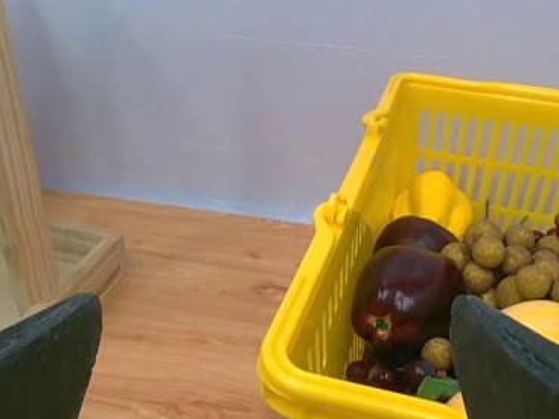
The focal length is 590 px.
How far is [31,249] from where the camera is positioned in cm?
55.1

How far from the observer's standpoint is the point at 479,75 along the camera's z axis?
0.696m

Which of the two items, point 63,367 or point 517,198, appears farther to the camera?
point 517,198

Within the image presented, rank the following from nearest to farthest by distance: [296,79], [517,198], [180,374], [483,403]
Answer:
1. [483,403]
2. [180,374]
3. [517,198]
4. [296,79]

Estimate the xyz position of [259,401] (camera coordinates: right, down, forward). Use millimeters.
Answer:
(-18, 178, 544)

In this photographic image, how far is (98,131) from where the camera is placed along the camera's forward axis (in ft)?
2.744

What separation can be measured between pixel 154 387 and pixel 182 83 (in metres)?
0.397

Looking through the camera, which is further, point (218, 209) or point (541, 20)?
point (218, 209)

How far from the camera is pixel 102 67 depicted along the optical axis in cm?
78.6

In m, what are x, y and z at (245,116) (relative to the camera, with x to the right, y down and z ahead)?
(-0.043, -0.120, 0.780)

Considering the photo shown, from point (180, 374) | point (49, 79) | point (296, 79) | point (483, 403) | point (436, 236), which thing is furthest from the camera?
point (49, 79)

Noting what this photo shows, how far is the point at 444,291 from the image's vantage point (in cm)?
39.6

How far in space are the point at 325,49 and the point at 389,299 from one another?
41.4 cm

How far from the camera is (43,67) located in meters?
0.804

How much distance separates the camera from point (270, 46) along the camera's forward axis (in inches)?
28.71

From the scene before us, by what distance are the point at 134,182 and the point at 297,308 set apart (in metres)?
0.620

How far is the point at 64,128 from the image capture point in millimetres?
844

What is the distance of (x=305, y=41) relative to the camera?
2.355ft

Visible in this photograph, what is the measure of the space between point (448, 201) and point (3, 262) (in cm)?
51.3

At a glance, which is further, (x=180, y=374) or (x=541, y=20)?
(x=541, y=20)

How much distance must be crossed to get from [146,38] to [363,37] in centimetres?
27.0

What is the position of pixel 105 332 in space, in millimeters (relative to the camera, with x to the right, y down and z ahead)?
(-180, 129, 618)

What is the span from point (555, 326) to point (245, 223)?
1.695ft
